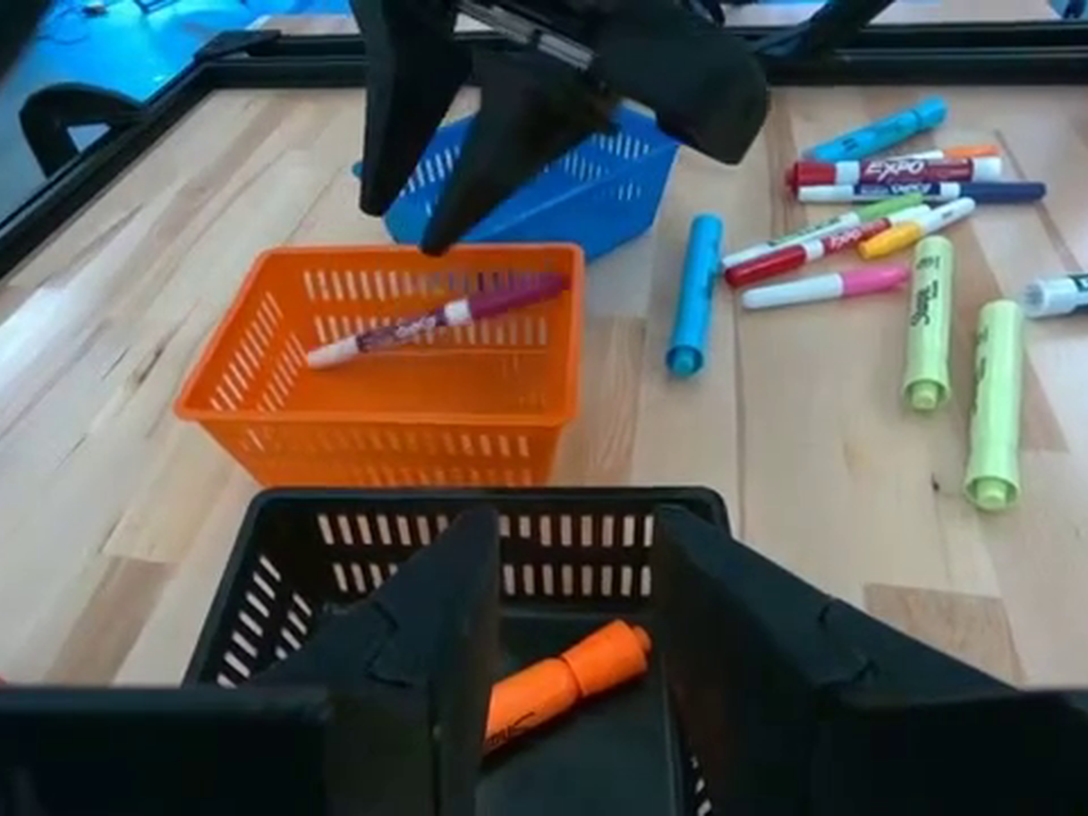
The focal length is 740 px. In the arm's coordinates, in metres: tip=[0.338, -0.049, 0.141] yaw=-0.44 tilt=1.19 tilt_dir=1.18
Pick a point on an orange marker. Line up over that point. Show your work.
Orange marker: pixel (554, 678)
Going straight down, the gripper lands: below the image
Offset right in the image: about -0.011 m
Offset up in the image: about 0.048 m
Image right, in the arm's axes = (cos(yaw), sin(yaw)) = (cos(-0.44), sin(-0.44)) = (0.905, -0.426)
Image up, in the arm's axes = (-sin(yaw), cos(yaw)) = (0.426, 0.905)
Move = offset right * image right + offset up * image up = -0.011 * (0.905, -0.426) + 0.048 * (0.426, 0.905) = (0.010, 0.048) m
Goal = tip + move = (0.338, -0.049) + (0.010, 0.048) = (0.348, -0.001) m
Length of the move = sqrt(0.010^2 + 0.048^2) = 0.049 m
Lined up before moving (within 0.02 m)? 0.049 >= 0.02, so no
